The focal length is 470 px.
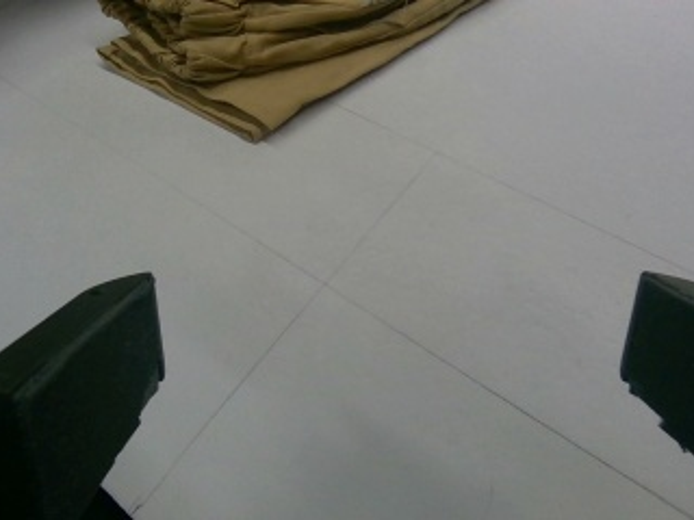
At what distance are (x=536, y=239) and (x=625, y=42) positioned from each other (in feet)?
0.534

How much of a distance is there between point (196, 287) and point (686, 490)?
0.195 meters

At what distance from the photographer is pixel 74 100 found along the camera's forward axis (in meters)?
0.269

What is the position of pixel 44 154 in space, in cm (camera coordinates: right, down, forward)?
(-16.1, -5.6, 24.7)

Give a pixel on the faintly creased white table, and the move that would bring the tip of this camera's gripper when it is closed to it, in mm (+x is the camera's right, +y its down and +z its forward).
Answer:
(493, 217), offset (59, -28, 104)

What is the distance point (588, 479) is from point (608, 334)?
5.7 centimetres

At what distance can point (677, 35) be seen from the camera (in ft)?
0.926

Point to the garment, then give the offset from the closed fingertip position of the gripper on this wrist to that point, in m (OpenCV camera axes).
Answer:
(267, 42), offset (-0.052, -0.129, 0.147)

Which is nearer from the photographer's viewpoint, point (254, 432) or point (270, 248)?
point (254, 432)

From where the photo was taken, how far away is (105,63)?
11.28 inches

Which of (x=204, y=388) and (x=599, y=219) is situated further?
(x=599, y=219)

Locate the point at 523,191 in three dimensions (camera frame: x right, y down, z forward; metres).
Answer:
(0.084, -0.032, 0.224)

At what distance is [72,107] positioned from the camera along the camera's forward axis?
0.266 m

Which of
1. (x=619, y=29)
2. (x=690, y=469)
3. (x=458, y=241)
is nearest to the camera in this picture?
(x=690, y=469)

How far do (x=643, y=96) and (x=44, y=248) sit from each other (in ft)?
1.035

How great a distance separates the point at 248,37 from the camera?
255 millimetres

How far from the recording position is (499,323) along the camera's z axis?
0.619 ft

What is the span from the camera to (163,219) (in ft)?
0.729

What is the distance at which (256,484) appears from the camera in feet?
0.528
